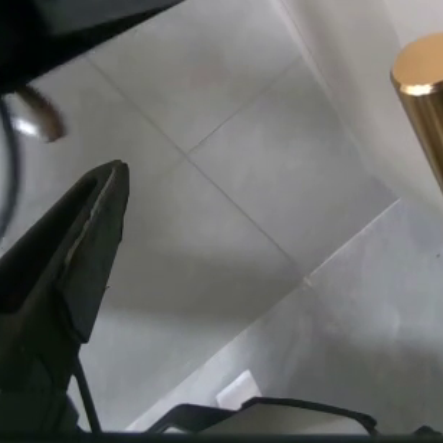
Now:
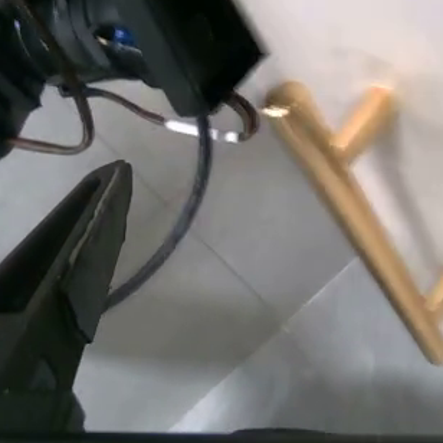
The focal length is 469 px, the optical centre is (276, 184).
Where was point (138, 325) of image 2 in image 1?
[156, 274]
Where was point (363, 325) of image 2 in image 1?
[391, 284]
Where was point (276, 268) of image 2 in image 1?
[303, 219]
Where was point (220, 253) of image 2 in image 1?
[245, 204]
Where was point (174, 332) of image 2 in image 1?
[193, 282]
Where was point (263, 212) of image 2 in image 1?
[293, 161]
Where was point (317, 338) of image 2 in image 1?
[341, 293]
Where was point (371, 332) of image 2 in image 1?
[400, 292]
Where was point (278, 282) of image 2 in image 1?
[303, 234]
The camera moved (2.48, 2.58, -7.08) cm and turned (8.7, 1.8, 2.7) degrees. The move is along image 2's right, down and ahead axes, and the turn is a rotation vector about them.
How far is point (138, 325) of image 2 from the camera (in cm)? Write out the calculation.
Same point in image 1: (156, 274)
Lens distortion: small
Corrected for the turn = (156, 274) rotated by (-8.7, -1.8, -2.7) degrees = (141, 358)
Disparity in y = 358 - 325 = 33 px
Pixels from centre = 358 - 184 = 174 px
Depth = (focal length * move down - pixels from centre * move ahead) / disparity = (469 * 2.58 - 174 * (-7.08)) / 33 = (1210.02 - (-1231.92)) / 33 = 2441.94 / 33 = 74.0 cm
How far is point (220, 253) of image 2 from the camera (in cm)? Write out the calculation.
Same point in image 1: (245, 204)
Lens distortion: small
Corrected for the turn = (245, 204) rotated by (-8.7, -1.8, -2.7) degrees = (232, 278)
Disparity in y = 278 - 253 = 25 px
Pixels from centre = 278 - 184 = 94 px
Depth = (focal length * move down - pixels from centre * move ahead) / disparity = (469 * 2.58 - 94 * (-7.08)) / 25 = (1210.02 - (-665.52)) / 25 = 1875.54 / 25 = 75.0 cm
